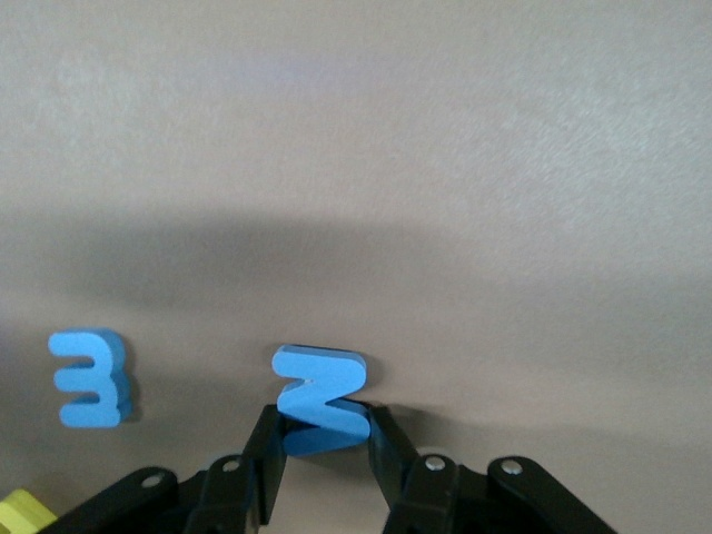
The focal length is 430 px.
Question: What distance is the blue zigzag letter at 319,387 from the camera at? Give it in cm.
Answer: 14.3

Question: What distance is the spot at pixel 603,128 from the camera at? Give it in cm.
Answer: 13.5

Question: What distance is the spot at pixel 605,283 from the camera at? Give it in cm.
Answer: 14.2

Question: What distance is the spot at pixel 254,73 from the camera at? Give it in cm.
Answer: 14.2

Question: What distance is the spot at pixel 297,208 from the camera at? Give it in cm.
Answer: 14.7

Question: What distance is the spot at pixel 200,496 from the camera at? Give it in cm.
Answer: 10.0

